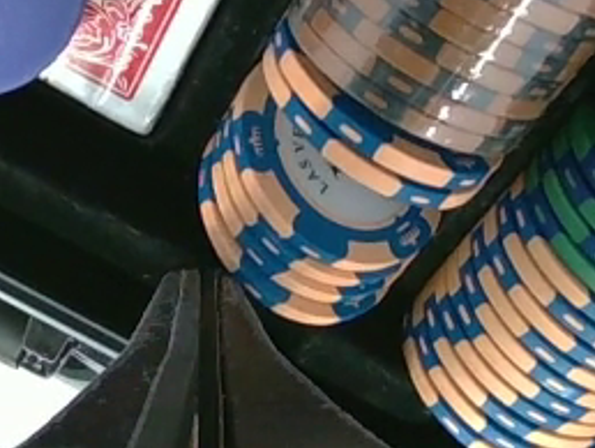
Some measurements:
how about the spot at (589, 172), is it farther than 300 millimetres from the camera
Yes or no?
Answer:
no
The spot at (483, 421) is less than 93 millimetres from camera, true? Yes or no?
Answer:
no
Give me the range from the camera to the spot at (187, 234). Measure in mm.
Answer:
Approximately 151 millimetres.
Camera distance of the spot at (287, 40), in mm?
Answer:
Close to 130 millimetres.
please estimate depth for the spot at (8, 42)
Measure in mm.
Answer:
That's 131 millimetres.
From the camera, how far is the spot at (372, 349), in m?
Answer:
Maybe 0.155 metres.
